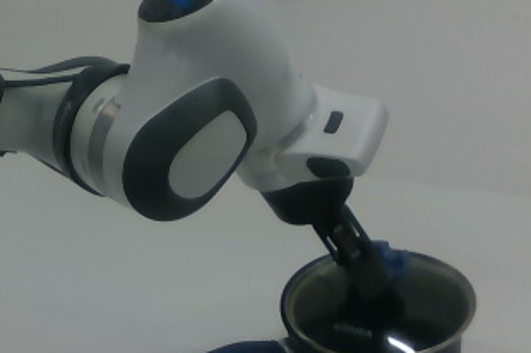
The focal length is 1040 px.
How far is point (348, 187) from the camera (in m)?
0.843
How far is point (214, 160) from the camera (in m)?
0.730
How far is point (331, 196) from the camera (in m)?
0.833
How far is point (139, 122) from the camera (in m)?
0.715
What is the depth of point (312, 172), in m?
0.790
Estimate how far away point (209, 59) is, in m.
0.723
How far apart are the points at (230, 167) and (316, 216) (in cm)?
13.5
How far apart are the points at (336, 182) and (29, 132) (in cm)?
24.7
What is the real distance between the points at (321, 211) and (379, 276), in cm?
8.3
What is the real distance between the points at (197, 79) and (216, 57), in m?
0.021
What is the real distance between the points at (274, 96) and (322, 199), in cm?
11.2
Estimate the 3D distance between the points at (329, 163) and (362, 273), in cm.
12.0
